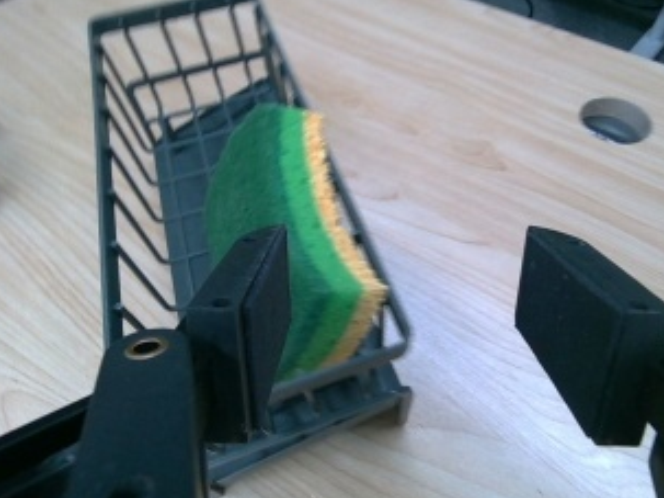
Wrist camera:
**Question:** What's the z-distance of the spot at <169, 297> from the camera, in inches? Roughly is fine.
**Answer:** 11 in

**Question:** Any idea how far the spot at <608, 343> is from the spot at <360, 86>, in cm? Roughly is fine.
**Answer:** 33 cm

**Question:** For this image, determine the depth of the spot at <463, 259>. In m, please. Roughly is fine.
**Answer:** 0.28 m

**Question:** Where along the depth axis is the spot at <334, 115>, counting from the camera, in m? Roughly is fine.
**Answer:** 0.35 m

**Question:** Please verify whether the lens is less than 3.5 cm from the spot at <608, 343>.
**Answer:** no

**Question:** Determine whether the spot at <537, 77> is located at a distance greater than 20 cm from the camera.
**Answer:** yes

